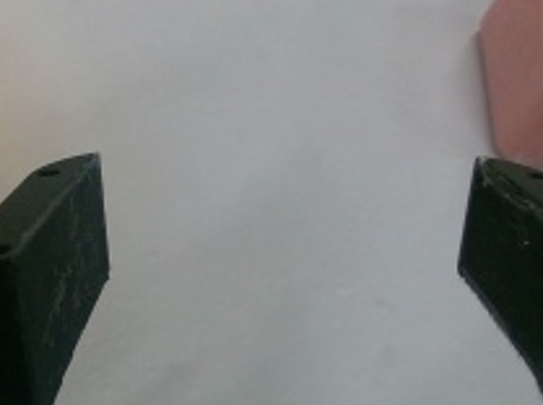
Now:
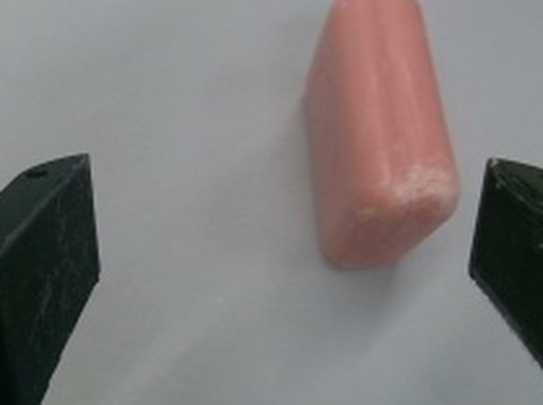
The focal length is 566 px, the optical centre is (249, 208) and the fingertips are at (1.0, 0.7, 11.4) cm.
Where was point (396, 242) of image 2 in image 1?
out of view
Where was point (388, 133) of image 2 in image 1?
out of view
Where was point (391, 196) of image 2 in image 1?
out of view
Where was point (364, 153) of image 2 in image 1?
out of view
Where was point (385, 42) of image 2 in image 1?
out of view
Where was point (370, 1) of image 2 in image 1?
out of view
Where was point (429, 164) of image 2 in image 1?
out of view
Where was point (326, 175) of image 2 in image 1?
[511, 78]
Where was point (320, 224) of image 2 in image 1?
[493, 126]
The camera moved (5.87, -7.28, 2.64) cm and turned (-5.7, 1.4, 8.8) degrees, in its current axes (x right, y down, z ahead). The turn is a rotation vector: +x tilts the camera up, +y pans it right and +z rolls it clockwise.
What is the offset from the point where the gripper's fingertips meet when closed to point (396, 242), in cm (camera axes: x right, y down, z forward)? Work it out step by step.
Match in image 1: out of view, so can't triangulate
Depth ≈ 16.1 cm
Right of the camera = (x − centre x) × depth ÷ focal length = (396 − 249) × 16.1 ÷ 566 = 4.2 cm
Down from the camera = (y − centre y) × depth ÷ focal length = (242 − 208) × 16.1 ÷ 566 = 1.0 cm
Offset = (right, down, depth) − fingertips = (4.2, 1.0, 16.1) − (1.0, 0.7, 11.4) = (3.2, 0.3, 4.7) cm
Is that point where the fingertips would close? no
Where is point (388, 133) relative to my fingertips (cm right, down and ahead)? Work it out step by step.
Match in image 1: out of view, so can't triangulate
Depth ≈ 15.1 cm
Right of the camera = (x − centre x) × depth ÷ focal length = (388 − 249) × 15.1 ÷ 566 = 3.7 cm
Down from the camera = (y − centre y) × depth ÷ focal length = (133 − 208) × 15.1 ÷ 566 = -2.0 cm
Offset = (right, down, depth) − fingertips = (3.7, -2.0, 15.1) − (1.0, 0.7, 11.4) = (2.7, -2.7, 3.7) cm
Is that point where the fingertips would close? no
